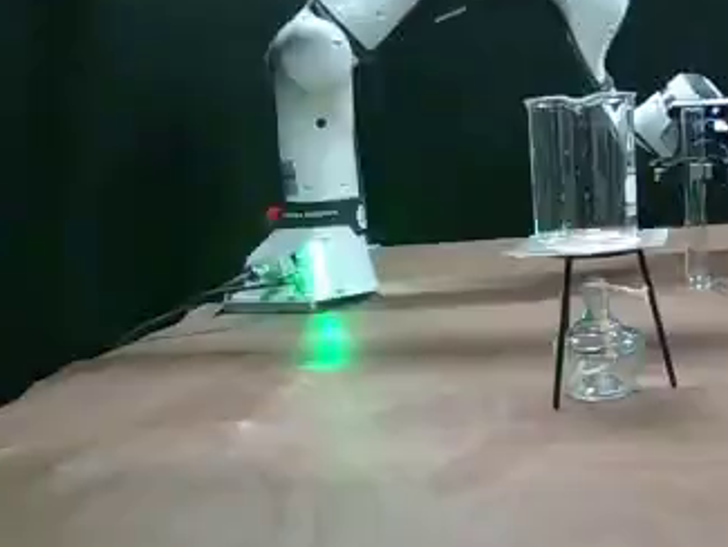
(1) Compared with the spot at (424,541), is the spot at (19,276) farther from the camera? Yes or no?
Solution: Yes
(2) Compared with the spot at (19,23), is the spot at (484,447) farther from the camera? Yes or no?
Solution: No
(3) Compared with the spot at (5,382), is the spot at (514,377) farther from the camera? Yes or no?
Solution: No
(4) I want to know how far the spot at (30,1) is from the camera. Use m.
Solution: 1.141
